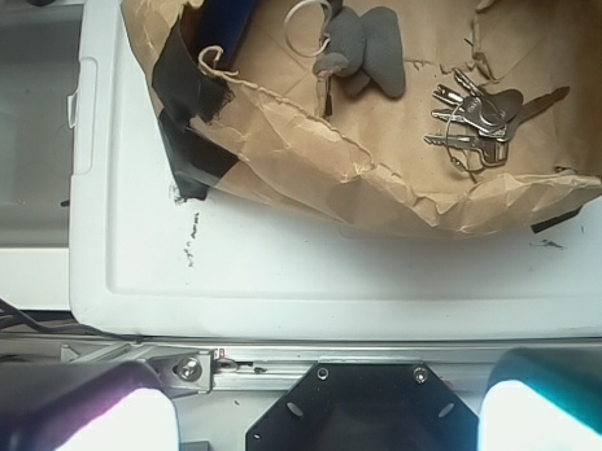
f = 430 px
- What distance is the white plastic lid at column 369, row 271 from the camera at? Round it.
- Its depth is about 28cm.
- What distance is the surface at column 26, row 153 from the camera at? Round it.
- Its depth is about 37cm.
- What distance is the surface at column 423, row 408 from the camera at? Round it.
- Its depth is about 25cm.
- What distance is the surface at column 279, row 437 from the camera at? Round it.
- Its depth is about 25cm.
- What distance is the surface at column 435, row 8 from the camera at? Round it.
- Its depth is about 29cm.
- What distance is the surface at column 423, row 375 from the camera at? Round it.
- Its depth is about 26cm.
